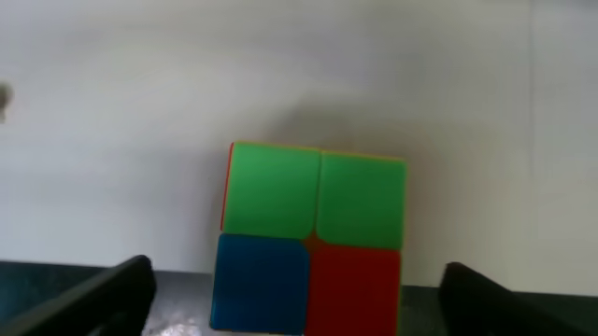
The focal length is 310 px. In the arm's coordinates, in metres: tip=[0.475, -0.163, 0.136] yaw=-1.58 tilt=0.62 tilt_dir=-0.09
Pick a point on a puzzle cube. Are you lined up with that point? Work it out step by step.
Puzzle cube: pixel (313, 232)
Going straight down, the gripper lands at: (298, 264)
Offset right in the picture ≈ 0.005 m
Offset up in the picture ≈ 0.011 m
Picture right, in the arm's axes = (cos(yaw), sin(yaw)) = (cos(-1.58), sin(-1.58)) = (-0.009, -1.000)
Picture up, in the arm's axes = (-sin(yaw), cos(yaw)) = (1.000, -0.009)
Move = offset right × picture right + offset up × picture up = 0.005 × (-0.009, -1.000) + 0.011 × (1.000, -0.009) = (0.011, -0.005) m
Goal = tip + move = (0.475, -0.163) + (0.011, -0.005) = (0.486, -0.168) m
Length of the move = √(0.011² + (-0.005)²) = 0.012 m
Lined up (within 0.02 m)? 0.012 < 0.02, so yes
